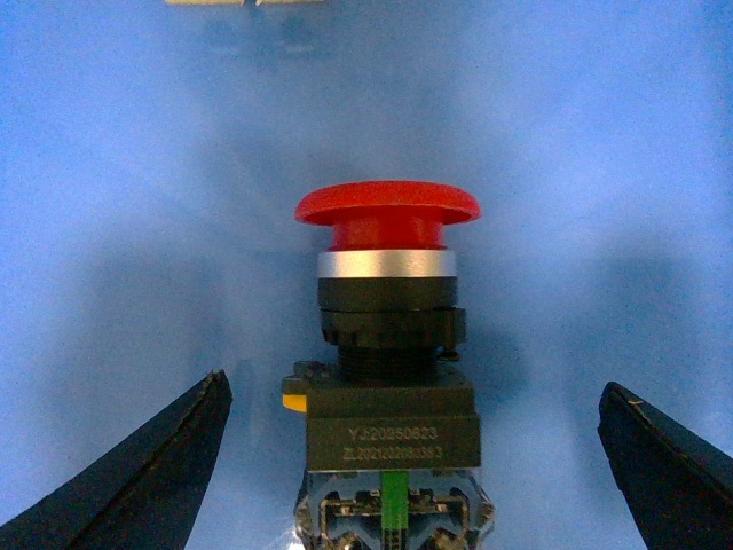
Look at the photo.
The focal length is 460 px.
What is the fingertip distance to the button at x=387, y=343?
about 1.6 cm
